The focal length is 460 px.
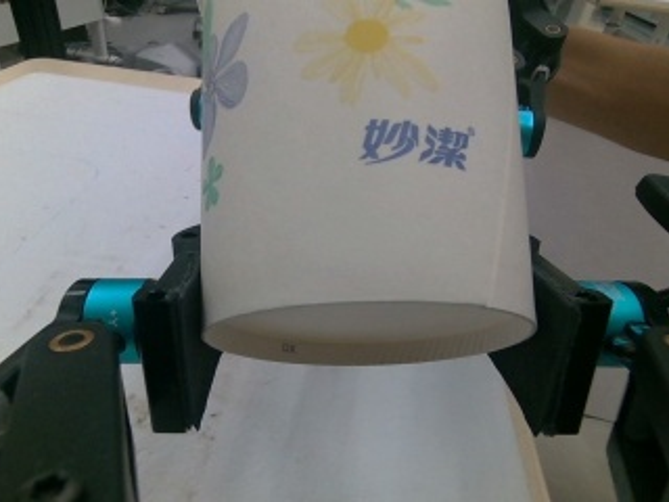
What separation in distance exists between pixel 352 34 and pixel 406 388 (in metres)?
0.205

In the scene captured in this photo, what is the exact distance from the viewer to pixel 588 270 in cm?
150.3

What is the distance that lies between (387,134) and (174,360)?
0.051 m

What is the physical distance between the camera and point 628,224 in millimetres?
1792

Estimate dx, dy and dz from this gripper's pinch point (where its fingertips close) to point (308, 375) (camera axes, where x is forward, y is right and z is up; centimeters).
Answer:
(12.1, -1.7, -5.7)

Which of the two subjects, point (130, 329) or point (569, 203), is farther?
point (569, 203)

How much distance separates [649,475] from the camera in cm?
6.9

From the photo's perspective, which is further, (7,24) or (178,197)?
(7,24)

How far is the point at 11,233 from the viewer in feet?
0.955

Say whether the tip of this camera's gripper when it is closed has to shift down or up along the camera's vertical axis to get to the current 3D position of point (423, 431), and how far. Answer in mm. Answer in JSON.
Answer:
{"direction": "down", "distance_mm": 79}

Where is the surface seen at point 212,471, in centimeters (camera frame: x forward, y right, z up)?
(18.7, -5.2, -9.3)

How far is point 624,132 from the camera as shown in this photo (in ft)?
1.064

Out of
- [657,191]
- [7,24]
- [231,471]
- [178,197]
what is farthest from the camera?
[7,24]

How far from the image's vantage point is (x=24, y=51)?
1194 millimetres

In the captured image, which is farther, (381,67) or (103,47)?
(103,47)

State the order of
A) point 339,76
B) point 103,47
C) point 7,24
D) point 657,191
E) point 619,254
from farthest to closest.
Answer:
point 103,47 → point 7,24 → point 619,254 → point 657,191 → point 339,76

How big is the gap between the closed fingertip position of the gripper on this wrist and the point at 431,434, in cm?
13.8

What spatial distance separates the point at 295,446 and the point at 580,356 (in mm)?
155

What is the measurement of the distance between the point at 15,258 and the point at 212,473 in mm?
193

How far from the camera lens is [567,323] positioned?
76 millimetres

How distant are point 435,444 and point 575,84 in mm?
249

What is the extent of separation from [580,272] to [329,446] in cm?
150.5

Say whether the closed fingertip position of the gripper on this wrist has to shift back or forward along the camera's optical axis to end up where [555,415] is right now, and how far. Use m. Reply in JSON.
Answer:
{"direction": "back", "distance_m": 0.033}

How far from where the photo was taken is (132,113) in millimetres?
476

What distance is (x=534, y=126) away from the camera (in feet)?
0.500

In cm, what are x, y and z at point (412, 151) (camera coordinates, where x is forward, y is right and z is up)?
(6.1, 1.0, 1.3)

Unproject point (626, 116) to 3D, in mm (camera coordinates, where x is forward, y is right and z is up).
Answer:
(315, 196, 91)
